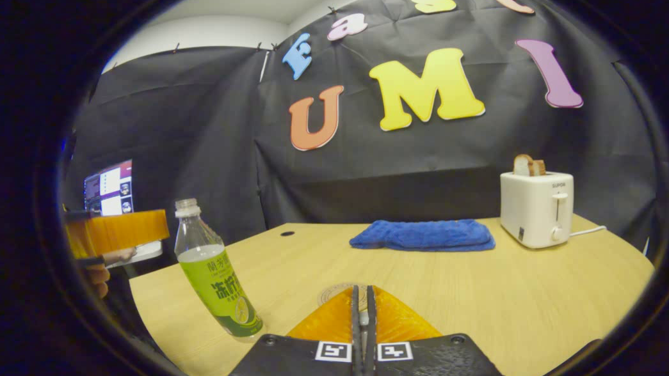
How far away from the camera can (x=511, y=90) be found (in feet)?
1.159

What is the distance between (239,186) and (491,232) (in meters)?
1.124

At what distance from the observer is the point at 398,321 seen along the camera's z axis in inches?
3.22

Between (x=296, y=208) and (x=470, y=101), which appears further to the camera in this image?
(x=296, y=208)

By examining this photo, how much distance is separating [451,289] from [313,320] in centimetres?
24.6

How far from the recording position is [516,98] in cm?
34.9

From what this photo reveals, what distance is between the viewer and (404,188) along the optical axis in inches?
24.37

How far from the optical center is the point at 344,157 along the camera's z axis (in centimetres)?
75.1

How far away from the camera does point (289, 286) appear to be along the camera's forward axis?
333 millimetres

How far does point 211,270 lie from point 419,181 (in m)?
0.579

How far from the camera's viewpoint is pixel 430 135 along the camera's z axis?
21.72 inches

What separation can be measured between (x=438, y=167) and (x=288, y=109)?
0.807 m

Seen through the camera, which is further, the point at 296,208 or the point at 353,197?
the point at 296,208

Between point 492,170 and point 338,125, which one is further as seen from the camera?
point 338,125

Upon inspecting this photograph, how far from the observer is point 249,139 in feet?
3.616

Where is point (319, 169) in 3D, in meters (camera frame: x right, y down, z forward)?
(-0.060, -0.083, 0.825)

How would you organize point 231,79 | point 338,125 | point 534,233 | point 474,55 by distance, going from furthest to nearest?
1. point 231,79
2. point 338,125
3. point 474,55
4. point 534,233

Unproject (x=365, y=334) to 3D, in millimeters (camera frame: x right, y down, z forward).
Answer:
(12, 81, 76)

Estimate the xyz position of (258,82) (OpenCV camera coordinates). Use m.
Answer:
(-0.553, -0.822, 1.177)

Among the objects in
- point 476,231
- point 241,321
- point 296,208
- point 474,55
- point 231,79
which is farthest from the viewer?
point 231,79

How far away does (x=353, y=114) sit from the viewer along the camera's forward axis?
0.730m

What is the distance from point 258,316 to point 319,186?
65.6 cm

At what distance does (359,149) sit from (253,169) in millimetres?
659
